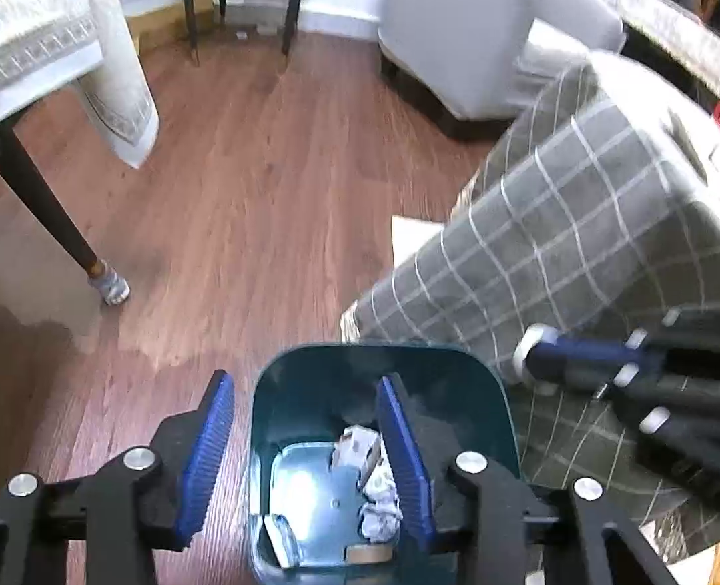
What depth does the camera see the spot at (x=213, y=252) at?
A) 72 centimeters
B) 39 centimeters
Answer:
A
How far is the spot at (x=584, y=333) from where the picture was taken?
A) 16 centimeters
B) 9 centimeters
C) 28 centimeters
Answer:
C
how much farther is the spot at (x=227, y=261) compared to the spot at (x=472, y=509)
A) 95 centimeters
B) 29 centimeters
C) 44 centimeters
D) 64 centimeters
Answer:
D
